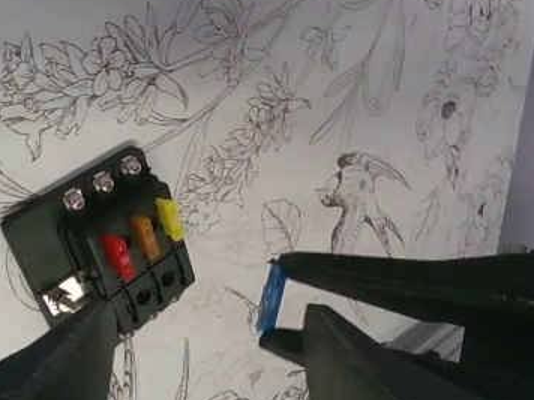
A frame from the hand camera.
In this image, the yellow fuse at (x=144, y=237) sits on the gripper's left.
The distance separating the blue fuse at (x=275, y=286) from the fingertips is 29 mm.
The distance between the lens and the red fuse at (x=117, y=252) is 235 mm.
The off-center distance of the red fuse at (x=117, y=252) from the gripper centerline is 32 mm left.
